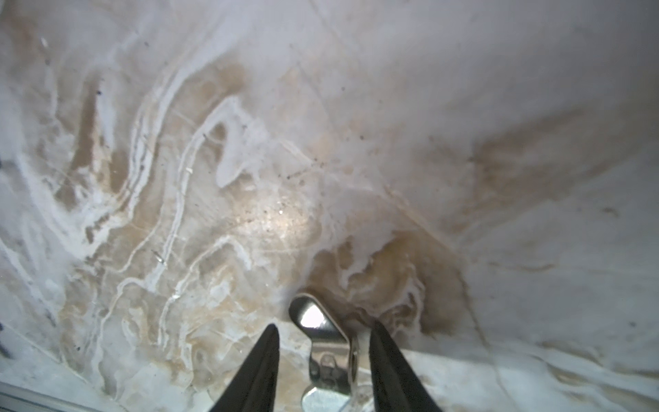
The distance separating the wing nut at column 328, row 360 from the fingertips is 0.008 metres.
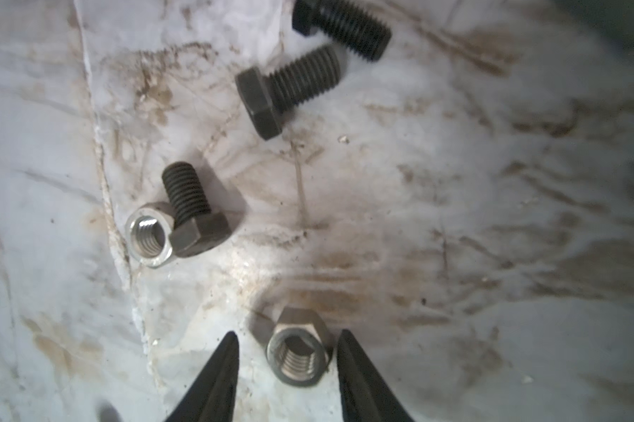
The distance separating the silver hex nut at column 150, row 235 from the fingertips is 0.076 metres.
